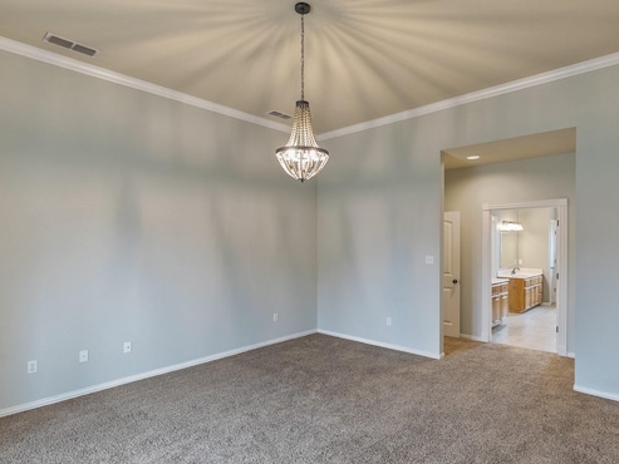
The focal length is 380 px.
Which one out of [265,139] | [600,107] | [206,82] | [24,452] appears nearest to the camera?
[24,452]

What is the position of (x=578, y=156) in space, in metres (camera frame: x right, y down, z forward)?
(2.77, -0.78, 3.68)

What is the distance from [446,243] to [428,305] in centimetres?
153

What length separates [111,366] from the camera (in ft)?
13.5

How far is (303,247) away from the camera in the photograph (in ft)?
20.2

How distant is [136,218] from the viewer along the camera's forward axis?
436 centimetres

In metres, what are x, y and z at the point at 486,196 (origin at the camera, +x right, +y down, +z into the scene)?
(2.81, -0.56, 5.74)

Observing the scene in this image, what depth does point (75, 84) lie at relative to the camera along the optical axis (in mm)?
4011

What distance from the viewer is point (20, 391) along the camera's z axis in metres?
3.59

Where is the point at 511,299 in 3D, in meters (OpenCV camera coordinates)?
(4.64, 1.54, 8.17)

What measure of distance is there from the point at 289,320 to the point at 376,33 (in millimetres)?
4197

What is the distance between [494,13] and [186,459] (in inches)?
159

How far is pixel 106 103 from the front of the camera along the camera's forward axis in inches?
165

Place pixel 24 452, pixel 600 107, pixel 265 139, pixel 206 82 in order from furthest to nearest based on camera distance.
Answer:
pixel 265 139
pixel 206 82
pixel 600 107
pixel 24 452

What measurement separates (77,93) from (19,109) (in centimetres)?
53

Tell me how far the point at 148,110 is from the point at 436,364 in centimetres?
461

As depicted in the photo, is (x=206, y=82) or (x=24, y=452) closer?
(x=24, y=452)

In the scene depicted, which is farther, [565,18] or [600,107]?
[600,107]

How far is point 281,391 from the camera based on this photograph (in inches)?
152

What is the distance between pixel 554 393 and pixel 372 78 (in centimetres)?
382

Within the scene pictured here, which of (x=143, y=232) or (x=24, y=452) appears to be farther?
(x=143, y=232)

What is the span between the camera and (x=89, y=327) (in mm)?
3978

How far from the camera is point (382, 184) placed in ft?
18.1
